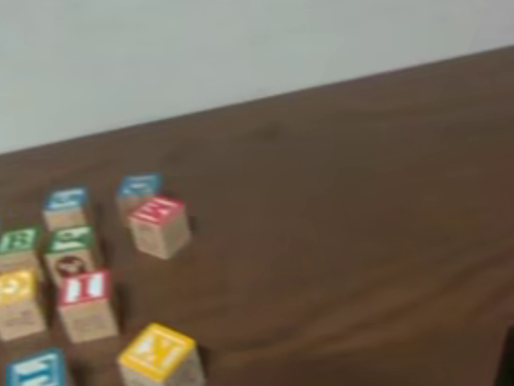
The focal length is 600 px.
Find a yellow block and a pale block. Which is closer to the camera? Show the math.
Yellow block: at (159, 348), depth ≈ 30.9 cm
Pale block: at (12, 289), depth ≈ 37.8 cm
Compare the depths: 30.9 < 37.8
Closer to the camera: yellow block
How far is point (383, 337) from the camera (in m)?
0.33
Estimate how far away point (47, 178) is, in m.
0.57
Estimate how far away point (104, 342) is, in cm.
36.3
